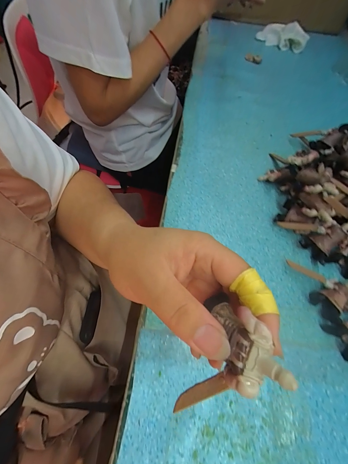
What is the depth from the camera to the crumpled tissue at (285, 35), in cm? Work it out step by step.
Edges: (256, 32), (307, 42)
Physical size across the view ≈ 12.6 cm
Size in pixels = √((307 − 256)² + (42 − 32)²) = 52 px
Focal length ≈ 200 px
Depth = focal length × physical size / size in pixels = 200 × 12.6 / 52 = 48.5 cm
